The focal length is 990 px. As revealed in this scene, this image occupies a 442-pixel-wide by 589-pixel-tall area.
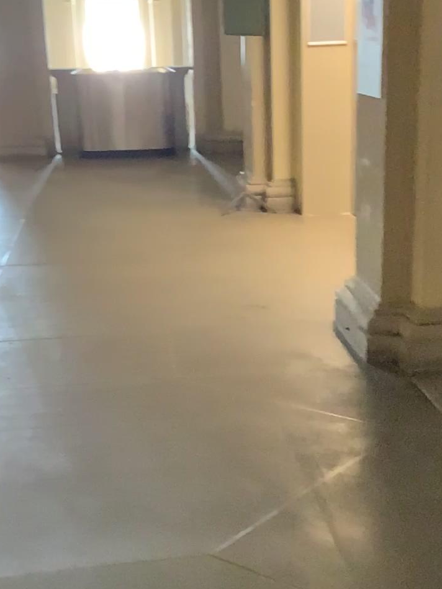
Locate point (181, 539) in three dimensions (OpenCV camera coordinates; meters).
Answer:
(-0.12, 0.75, 3.02)

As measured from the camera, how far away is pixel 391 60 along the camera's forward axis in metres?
4.40

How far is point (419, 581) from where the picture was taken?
2.72m

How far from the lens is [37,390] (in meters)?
4.31

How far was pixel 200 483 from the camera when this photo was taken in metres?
3.39

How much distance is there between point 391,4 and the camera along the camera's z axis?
4323mm

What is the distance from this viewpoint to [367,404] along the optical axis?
4033mm

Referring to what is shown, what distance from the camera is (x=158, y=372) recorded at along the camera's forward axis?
4.48m

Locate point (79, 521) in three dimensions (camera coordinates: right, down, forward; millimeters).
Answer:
(-453, 726, 3159)

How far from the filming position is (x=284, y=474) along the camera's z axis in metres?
3.43

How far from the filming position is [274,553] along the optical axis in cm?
291
